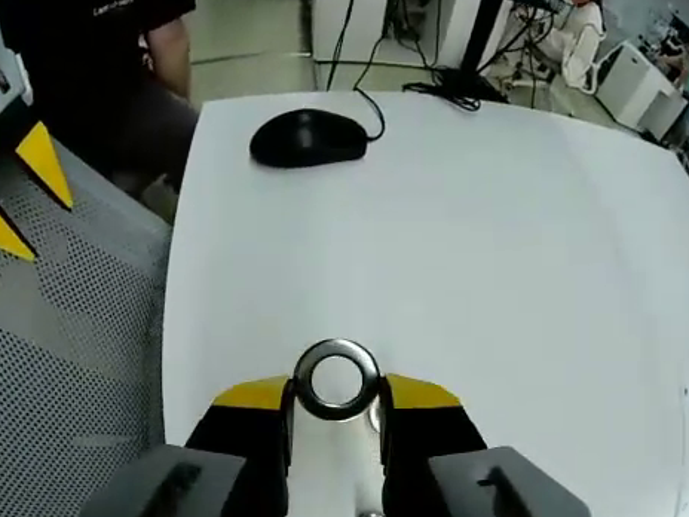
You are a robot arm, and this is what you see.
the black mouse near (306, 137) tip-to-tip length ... 10.9 cm
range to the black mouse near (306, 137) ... 27.5 cm
